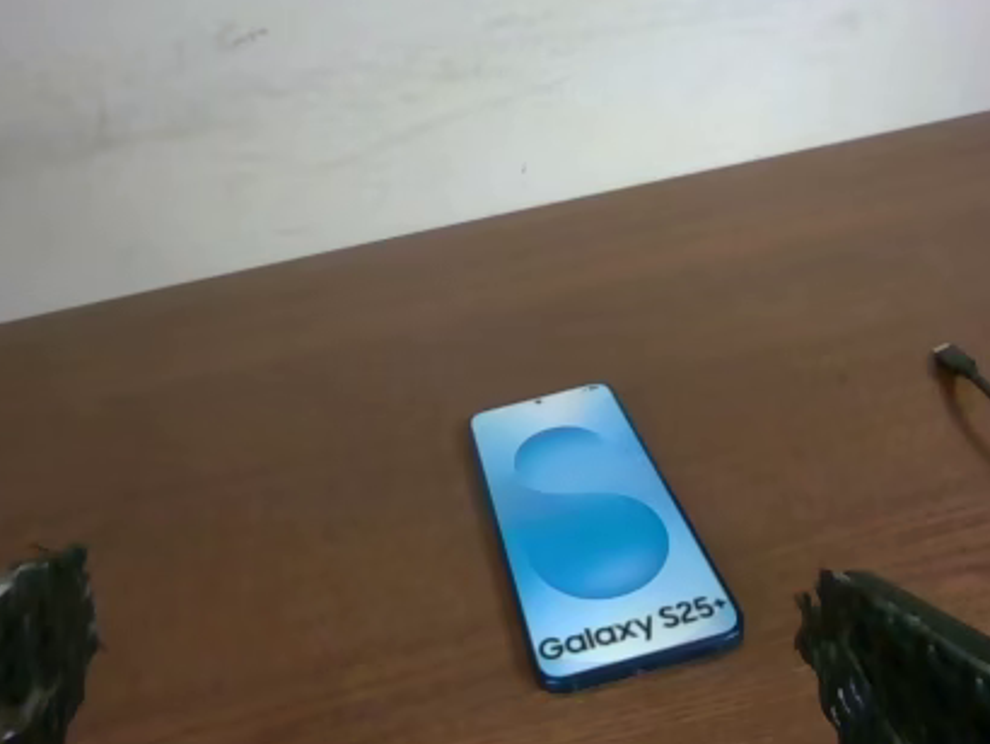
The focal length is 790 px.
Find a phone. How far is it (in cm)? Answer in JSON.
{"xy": [626, 605], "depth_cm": 28.5}
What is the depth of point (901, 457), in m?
0.334
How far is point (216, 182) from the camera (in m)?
0.585
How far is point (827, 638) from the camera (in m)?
0.098
